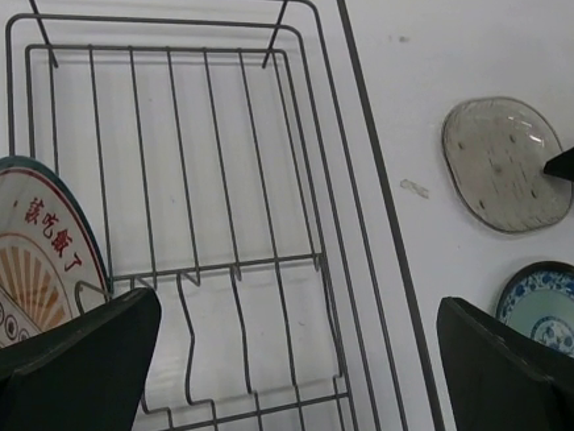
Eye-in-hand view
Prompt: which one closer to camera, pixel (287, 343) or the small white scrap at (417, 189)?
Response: pixel (287, 343)

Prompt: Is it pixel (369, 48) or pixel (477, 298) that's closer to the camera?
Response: pixel (477, 298)

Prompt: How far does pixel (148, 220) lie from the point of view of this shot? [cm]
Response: 40.9

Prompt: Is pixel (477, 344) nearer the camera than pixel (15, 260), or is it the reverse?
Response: pixel (477, 344)

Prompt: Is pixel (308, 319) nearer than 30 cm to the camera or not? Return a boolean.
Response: False

